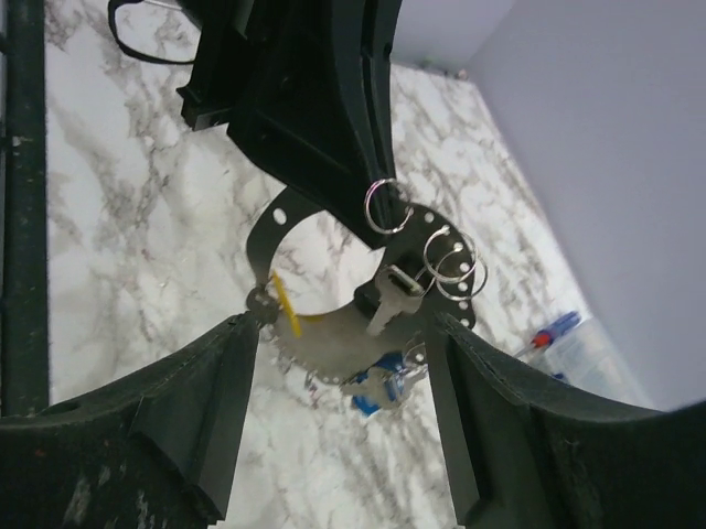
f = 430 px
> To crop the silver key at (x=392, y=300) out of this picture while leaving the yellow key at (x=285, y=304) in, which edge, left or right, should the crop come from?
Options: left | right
right
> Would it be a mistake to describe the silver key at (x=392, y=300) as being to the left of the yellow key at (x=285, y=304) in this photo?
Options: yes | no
yes
